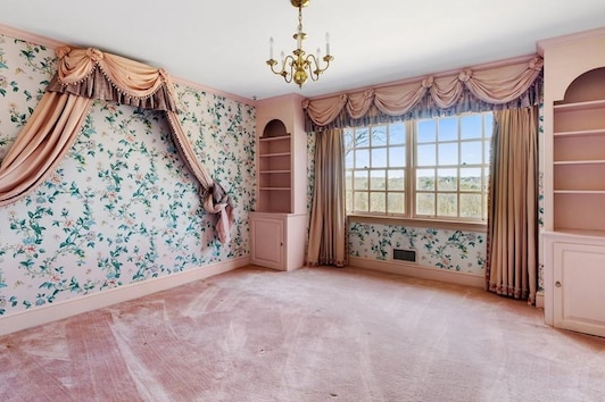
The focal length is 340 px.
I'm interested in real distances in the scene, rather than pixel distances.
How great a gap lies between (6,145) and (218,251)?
249cm

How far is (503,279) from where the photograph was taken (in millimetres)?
3535

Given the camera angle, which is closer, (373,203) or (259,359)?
(259,359)

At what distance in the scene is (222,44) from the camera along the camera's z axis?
3046 mm

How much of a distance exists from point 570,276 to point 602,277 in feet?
0.63

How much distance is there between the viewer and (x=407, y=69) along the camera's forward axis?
3.75 m

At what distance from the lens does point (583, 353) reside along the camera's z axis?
2.37 m

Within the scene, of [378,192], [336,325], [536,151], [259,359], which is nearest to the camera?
[259,359]

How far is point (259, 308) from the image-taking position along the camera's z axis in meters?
3.24

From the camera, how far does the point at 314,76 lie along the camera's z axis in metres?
3.95

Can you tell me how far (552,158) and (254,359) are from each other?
116 inches

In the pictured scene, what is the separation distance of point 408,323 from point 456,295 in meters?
0.98

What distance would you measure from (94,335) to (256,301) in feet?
4.62

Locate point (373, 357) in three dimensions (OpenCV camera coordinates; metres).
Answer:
(0.49, 1.08, 2.33)

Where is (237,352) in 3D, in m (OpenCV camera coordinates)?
(-0.47, 1.08, 2.39)

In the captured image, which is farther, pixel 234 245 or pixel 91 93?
pixel 234 245

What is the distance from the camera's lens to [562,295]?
2778 millimetres

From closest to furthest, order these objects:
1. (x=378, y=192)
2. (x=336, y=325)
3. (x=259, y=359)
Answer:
(x=259, y=359) → (x=336, y=325) → (x=378, y=192)

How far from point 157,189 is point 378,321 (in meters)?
2.70

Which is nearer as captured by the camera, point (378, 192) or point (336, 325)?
point (336, 325)

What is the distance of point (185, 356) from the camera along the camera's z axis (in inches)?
92.1

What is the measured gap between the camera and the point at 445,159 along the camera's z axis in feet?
13.4

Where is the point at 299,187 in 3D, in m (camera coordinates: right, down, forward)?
(-0.04, -0.19, 4.87)
